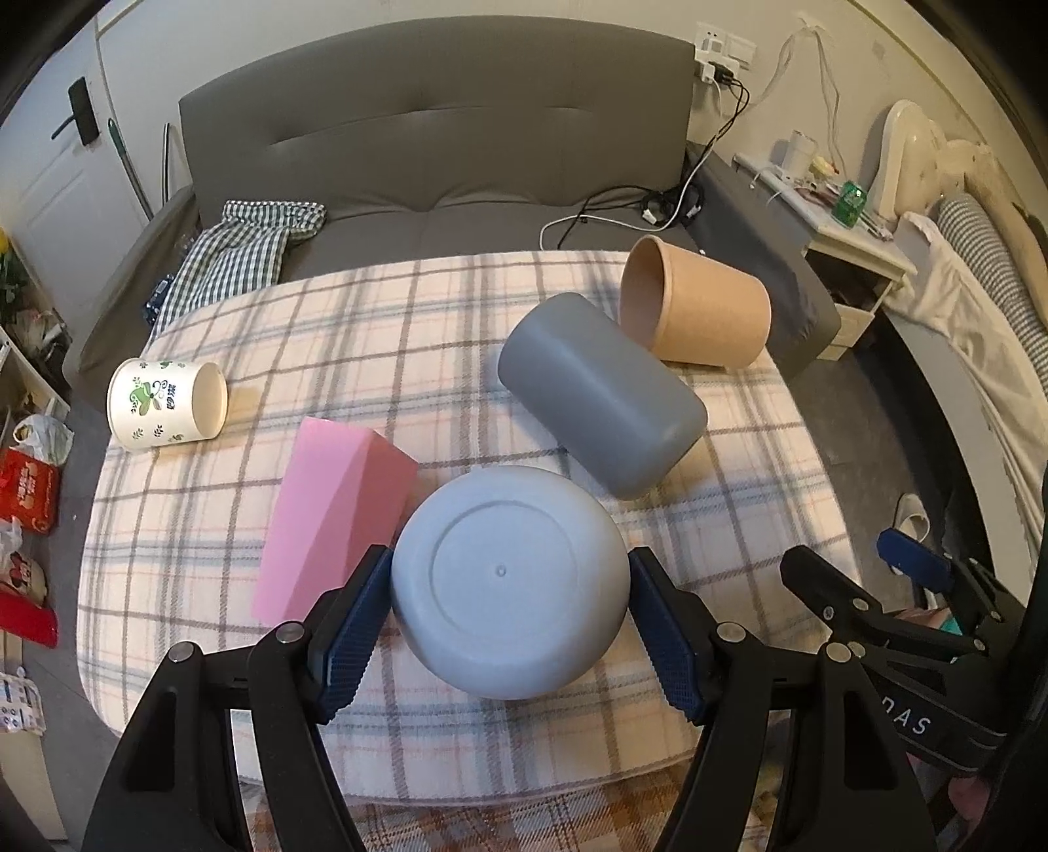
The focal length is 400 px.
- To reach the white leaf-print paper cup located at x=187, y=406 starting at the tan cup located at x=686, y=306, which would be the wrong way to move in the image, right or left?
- right
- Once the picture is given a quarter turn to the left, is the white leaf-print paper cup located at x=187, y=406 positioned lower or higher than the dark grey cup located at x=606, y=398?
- lower
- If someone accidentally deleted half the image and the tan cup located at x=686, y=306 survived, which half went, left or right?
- left
